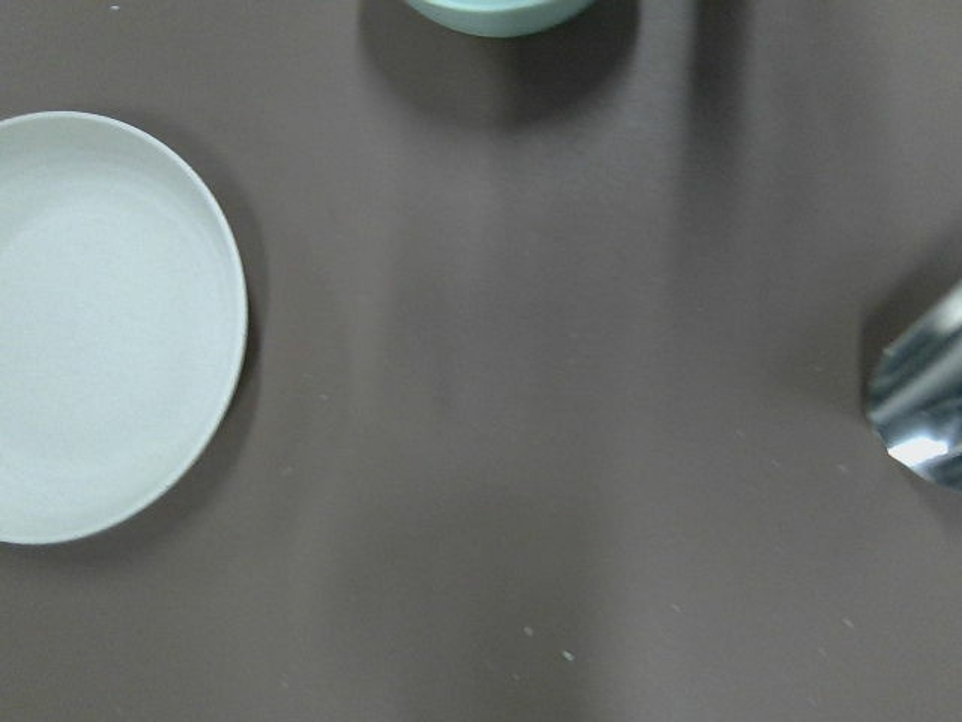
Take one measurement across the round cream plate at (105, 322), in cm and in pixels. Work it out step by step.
Actual size ≈ 18.7 cm
Opposite edges: (124, 122), (124, 521)
Size in pixels = 521 − 122 = 399 px
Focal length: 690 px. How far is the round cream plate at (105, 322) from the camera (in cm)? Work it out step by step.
Depth = focal length × actual size ÷ size in pixels = 690 × 18.7 ÷ 399 = 32.3 cm
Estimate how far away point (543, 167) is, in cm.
32.2
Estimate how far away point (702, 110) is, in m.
0.32
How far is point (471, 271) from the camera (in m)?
0.32
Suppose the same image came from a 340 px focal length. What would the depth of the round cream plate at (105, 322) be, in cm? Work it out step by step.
Depth = focal length × actual size ÷ size in pixels = 340 × 18.7 ÷ 399 = 15.9 cm
